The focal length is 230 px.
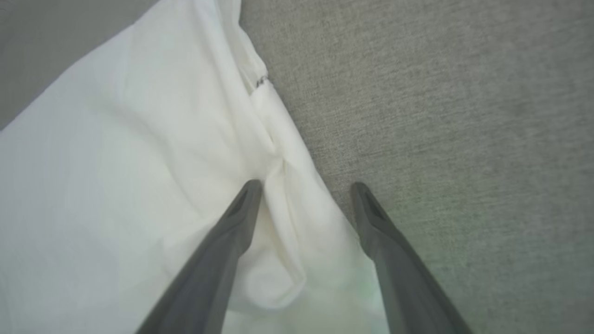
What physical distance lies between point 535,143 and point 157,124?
6.87 inches

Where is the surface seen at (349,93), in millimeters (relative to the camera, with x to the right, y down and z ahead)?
(23, -32, 99)

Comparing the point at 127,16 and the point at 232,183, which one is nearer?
the point at 232,183

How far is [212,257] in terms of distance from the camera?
0.07 metres

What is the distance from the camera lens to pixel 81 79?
14.8 centimetres

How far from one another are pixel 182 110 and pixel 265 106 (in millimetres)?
51

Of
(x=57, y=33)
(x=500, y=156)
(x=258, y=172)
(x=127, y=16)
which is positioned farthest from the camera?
(x=57, y=33)

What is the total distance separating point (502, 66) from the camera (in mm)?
84

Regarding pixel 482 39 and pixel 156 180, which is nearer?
pixel 482 39

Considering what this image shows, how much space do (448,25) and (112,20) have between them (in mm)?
205

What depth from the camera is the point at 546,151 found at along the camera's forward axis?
0.08 meters

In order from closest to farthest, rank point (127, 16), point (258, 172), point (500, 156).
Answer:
point (500, 156) → point (258, 172) → point (127, 16)

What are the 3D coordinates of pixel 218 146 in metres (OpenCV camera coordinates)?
(-0.041, -0.011, 0.120)

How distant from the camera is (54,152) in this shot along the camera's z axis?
15.3 centimetres

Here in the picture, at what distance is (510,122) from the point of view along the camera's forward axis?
3.29 inches

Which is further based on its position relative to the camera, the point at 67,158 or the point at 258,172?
the point at 67,158

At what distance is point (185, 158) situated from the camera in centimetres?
12.5

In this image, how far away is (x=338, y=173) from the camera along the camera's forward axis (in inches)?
3.96

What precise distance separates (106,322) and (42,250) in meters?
0.07

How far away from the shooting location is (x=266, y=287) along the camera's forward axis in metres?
0.11

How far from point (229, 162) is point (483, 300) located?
0.411 ft

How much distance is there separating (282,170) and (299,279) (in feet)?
0.17

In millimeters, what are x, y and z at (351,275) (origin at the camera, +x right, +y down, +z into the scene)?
(24, 48, 100)
